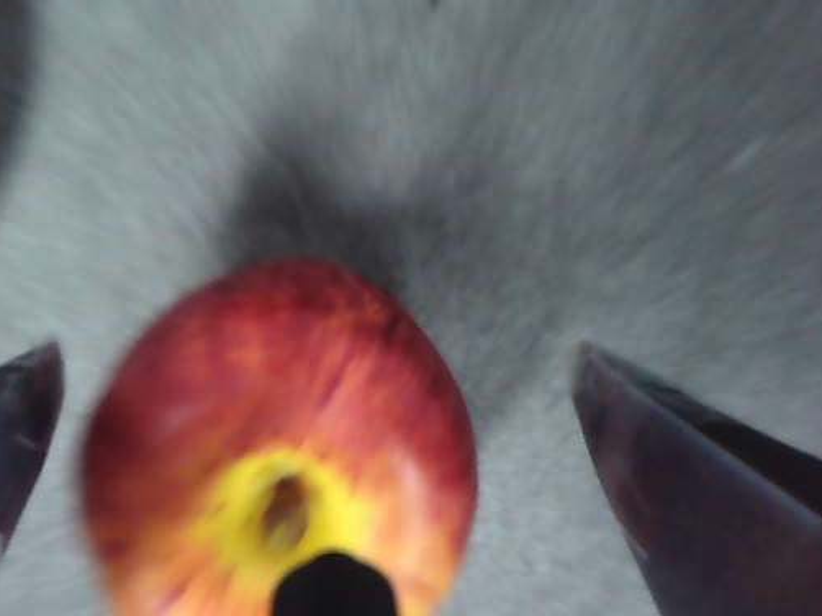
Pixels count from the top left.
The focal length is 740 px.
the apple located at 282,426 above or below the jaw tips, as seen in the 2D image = below
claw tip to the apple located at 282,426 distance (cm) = 2.7
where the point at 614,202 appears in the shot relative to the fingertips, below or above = above
